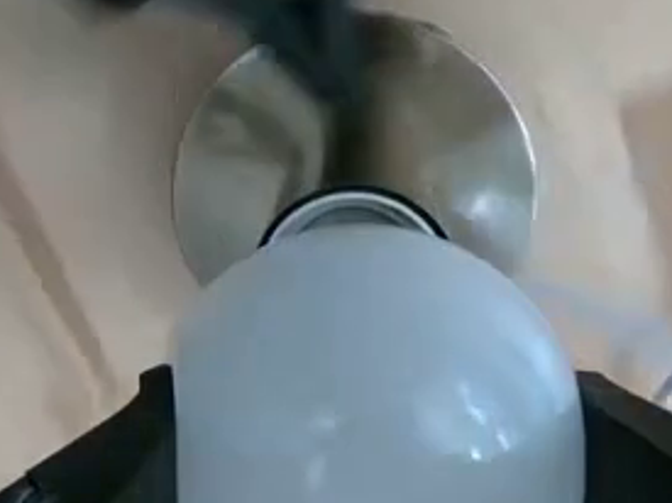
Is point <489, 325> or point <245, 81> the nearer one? Point <489, 325>.
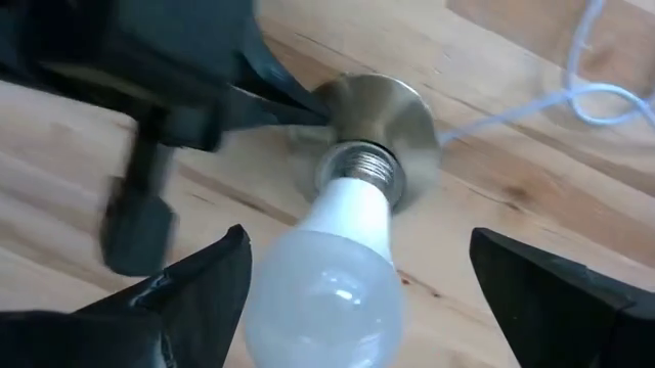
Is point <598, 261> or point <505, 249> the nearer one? Point <505, 249>.
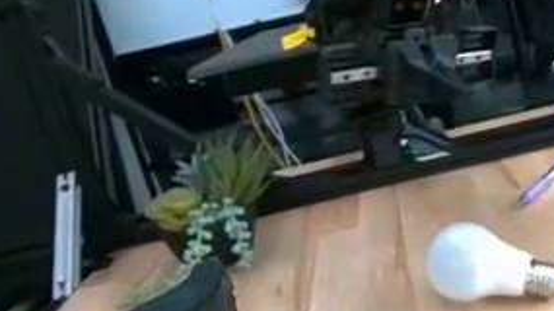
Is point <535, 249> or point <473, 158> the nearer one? Point <535, 249>.
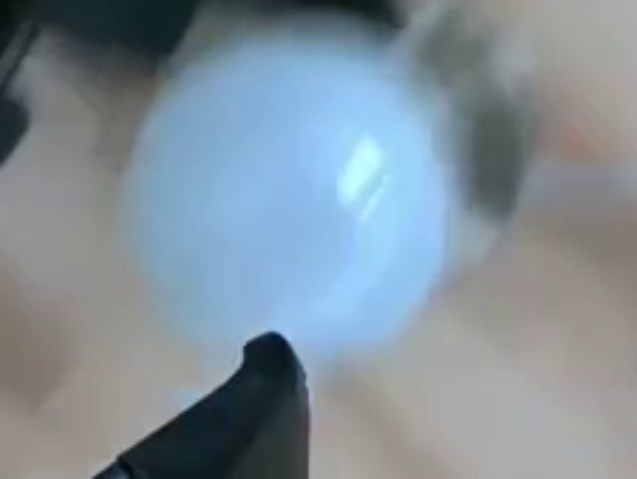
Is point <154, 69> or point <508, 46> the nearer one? Point <154, 69>.
